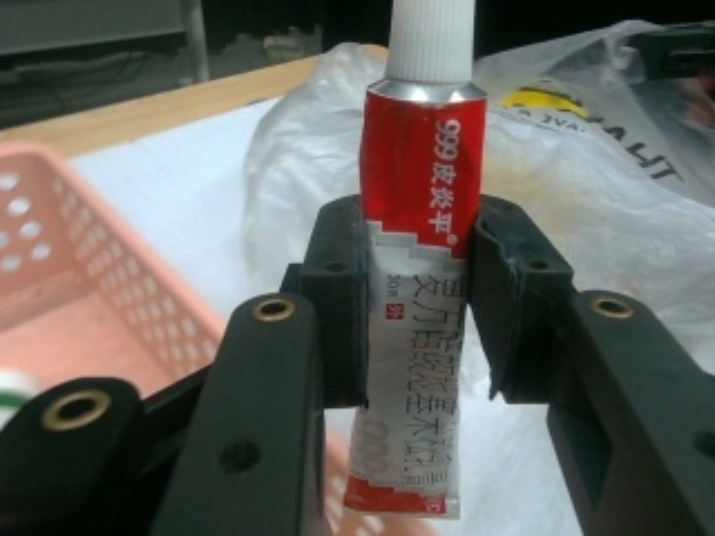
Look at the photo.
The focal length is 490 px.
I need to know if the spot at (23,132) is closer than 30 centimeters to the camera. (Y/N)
N.
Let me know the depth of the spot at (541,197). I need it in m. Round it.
0.41 meters.
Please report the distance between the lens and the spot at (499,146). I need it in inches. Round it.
18 inches.
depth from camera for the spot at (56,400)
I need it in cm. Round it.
6 centimeters.
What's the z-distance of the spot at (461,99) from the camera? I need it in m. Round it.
0.08 meters.
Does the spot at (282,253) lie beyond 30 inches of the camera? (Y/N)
N.
